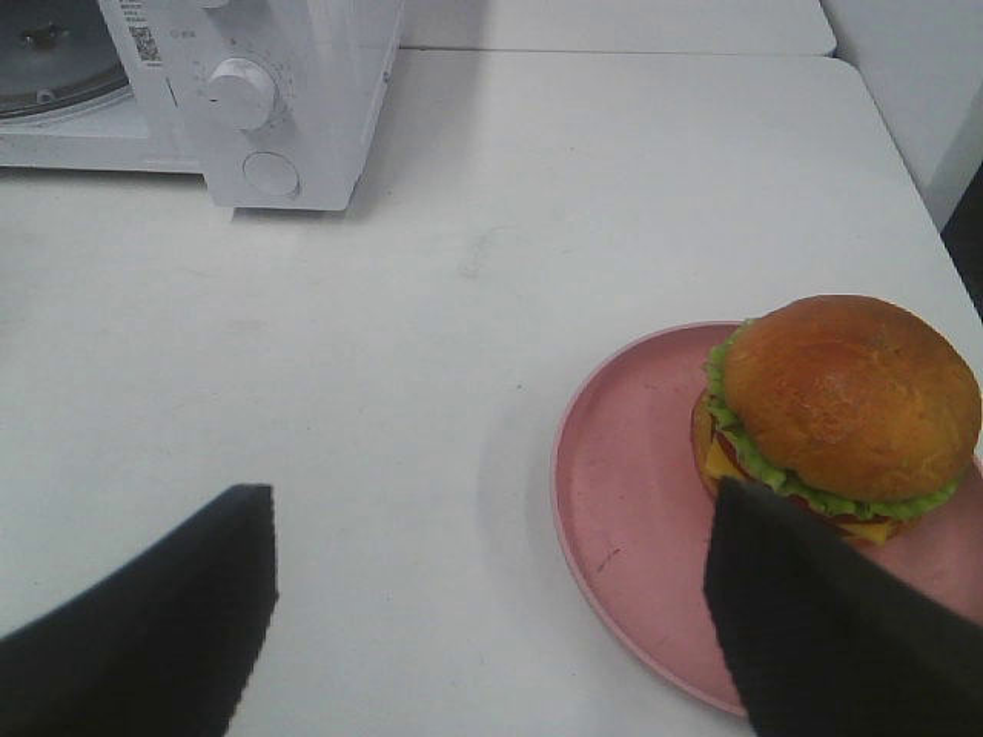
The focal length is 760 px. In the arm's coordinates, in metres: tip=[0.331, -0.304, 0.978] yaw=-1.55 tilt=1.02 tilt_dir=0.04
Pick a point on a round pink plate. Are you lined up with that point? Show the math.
Round pink plate: pixel (633, 507)
Going straight down, the gripper lands: below the picture
Error right in the picture ≈ 0.073 m
Error up in the picture ≈ 0.121 m
Picture right, in the arm's axes = (cos(yaw), sin(yaw)) = (cos(-1.55), sin(-1.55)) = (0.021, -1.000)
Picture up, in the arm's axes = (-sin(yaw), cos(yaw)) = (1.000, 0.021)
Move = error right × picture right + error up × picture up = 0.073 × (0.021, -1.000) + 0.121 × (1.000, 0.021) = (0.123, -0.070) m
Goal = tip + move = (0.331, -0.304) + (0.123, -0.070) = (0.454, -0.374) m
Distance to move = √(0.123² + (-0.070)²) = 0.142 m
Lined up (within 0.02 m)? 0.142 ≥ 0.02, so no
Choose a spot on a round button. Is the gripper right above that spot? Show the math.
Round button: pixel (271, 172)
Going straight down, the gripper lands: below the picture
Error right in the picture ≈ -0.140 m
Error up in the picture ≈ 0.344 m
Picture right, in the arm's axes = (cos(yaw), sin(yaw)) = (cos(-1.55), sin(-1.55)) = (0.021, -1.000)
Picture up, in the arm's axes = (-sin(yaw), cos(yaw)) = (1.000, 0.021)
Move = error right × picture right + error up × picture up = -0.140 × (0.021, -1.000) + 0.344 × (1.000, 0.021) = (0.341, 0.147) m
Goal = tip + move = (0.331, -0.304) + (0.341, 0.147) = (0.672, -0.157) m
Distance to move = √(0.341² + 0.147²) = 0.371 m
Lined up (within 0.02 m)? 0.371 ≥ 0.02, so no
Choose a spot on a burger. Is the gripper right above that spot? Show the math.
Burger: pixel (837, 403)
Going straight down, the gripper lands: below the picture
Error right in the picture ≈ 0.145 m
Error up in the picture ≈ 0.126 m
Picture right, in the arm's axes = (cos(yaw), sin(yaw)) = (cos(-1.55), sin(-1.55)) = (0.021, -1.000)
Picture up, in the arm's axes = (-sin(yaw), cos(yaw)) = (1.000, 0.021)
Move = error right × picture right + error up × picture up = 0.145 × (0.021, -1.000) + 0.126 × (1.000, 0.021) = (0.129, -0.142) m
Goal = tip + move = (0.331, -0.304) + (0.129, -0.142) = (0.460, -0.446) m
Distance to move = √(0.129² + (-0.142)²) = 0.192 m
Lined up (within 0.02 m)? 0.192 ≥ 0.02, so no
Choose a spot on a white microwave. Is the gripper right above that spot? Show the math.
White microwave: pixel (254, 95)
Going straight down, the gripper lands: below the picture
Error right in the picture ≈ -0.132 m
Error up in the picture ≈ 0.331 m
Picture right, in the arm's axes = (cos(yaw), sin(yaw)) = (cos(-1.55), sin(-1.55)) = (0.021, -1.000)
Picture up, in the arm's axes = (-sin(yaw), cos(yaw)) = (1.000, 0.021)
Move = error right × picture right + error up × picture up = -0.132 × (0.021, -1.000) + 0.331 × (1.000, 0.021) = (0.328, 0.139) m
Goal = tip + move = (0.331, -0.304) + (0.328, 0.139) = (0.659, -0.165) m
Distance to move = √(0.328² + 0.139²) = 0.356 m
Lined up (within 0.02 m)? 0.356 ≥ 0.02, so no
